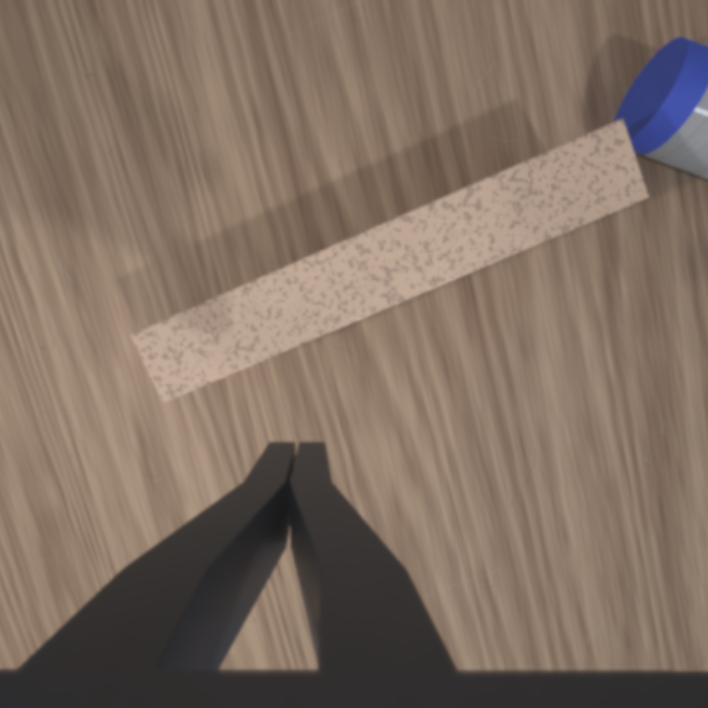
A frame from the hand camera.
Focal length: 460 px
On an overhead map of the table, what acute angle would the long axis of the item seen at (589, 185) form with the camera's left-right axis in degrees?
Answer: 23
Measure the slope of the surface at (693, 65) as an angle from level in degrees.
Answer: 10
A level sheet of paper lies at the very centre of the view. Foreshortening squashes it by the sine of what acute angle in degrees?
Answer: 82
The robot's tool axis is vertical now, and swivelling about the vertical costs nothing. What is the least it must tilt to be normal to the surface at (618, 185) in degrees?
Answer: 0
